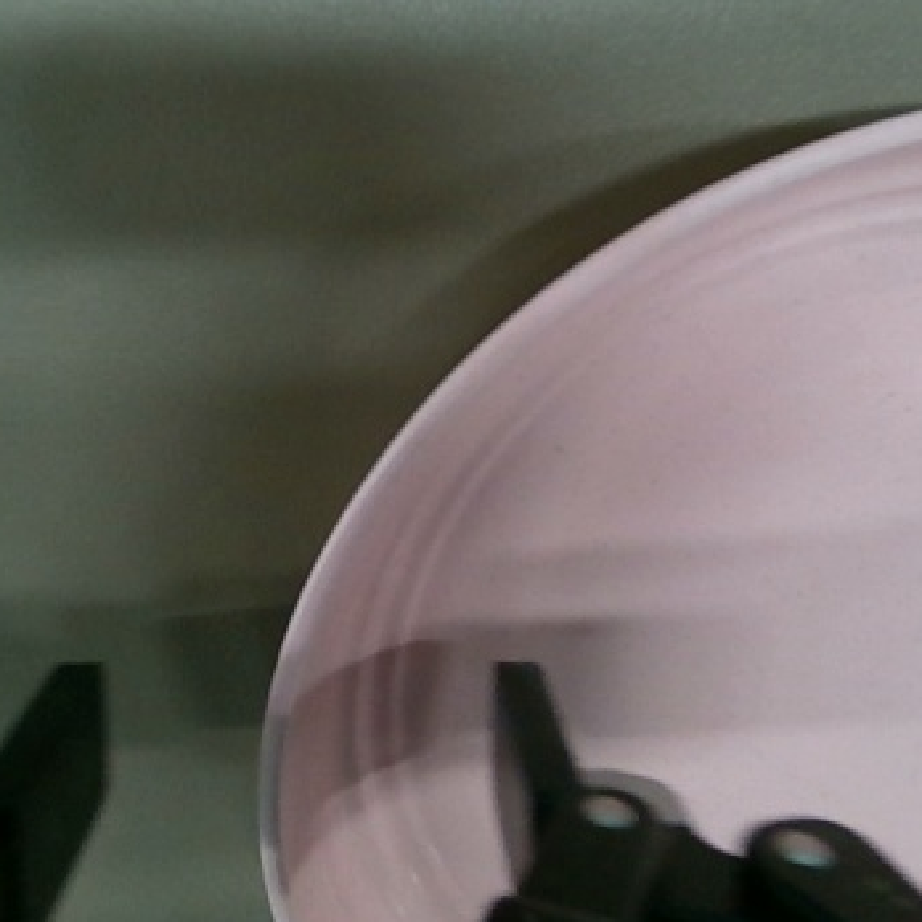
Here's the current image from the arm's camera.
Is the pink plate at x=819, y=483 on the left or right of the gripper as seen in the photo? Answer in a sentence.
For the pink plate at x=819, y=483, it's right.

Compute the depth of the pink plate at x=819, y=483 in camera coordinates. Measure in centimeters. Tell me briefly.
15.6 centimetres.

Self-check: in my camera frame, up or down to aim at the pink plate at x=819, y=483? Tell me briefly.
Up.

